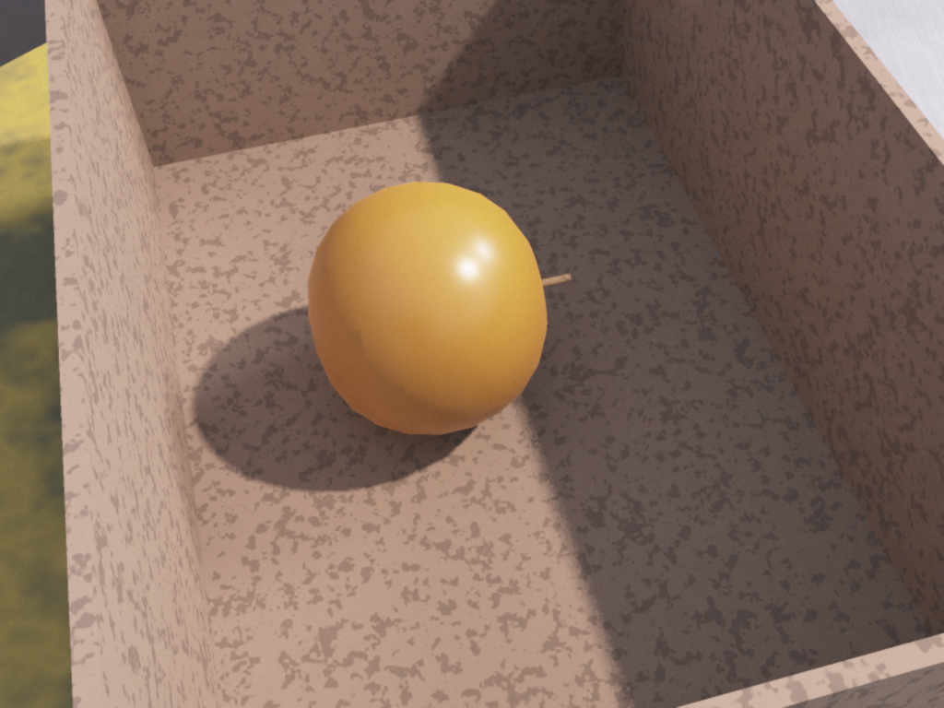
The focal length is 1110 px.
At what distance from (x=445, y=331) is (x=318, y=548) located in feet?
0.261

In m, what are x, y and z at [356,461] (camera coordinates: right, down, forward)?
(-0.036, 0.033, 0.344)

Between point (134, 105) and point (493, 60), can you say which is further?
point (493, 60)

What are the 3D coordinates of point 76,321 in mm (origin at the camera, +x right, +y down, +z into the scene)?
(-82, -7, 228)

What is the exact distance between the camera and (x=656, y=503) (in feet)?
1.086

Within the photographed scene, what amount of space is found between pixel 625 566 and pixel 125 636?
0.157 meters

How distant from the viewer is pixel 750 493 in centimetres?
33.2

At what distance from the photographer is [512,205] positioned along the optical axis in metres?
0.411

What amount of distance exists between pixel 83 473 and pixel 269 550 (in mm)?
126

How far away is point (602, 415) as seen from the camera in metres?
0.352

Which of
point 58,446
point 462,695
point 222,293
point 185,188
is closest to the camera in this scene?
point 462,695

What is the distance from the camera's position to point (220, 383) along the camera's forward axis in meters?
0.364

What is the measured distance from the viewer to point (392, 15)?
0.406 meters

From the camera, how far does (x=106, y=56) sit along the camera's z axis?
365mm

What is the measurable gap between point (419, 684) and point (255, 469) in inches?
3.43

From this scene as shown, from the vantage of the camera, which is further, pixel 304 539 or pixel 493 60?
pixel 493 60

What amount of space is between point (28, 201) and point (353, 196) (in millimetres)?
126

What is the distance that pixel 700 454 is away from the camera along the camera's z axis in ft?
1.119

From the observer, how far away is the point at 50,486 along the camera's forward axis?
345 mm

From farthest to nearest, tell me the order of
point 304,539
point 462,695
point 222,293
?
point 222,293
point 304,539
point 462,695

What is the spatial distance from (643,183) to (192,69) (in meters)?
0.171

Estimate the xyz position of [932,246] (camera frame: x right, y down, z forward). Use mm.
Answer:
(108, -25, 260)
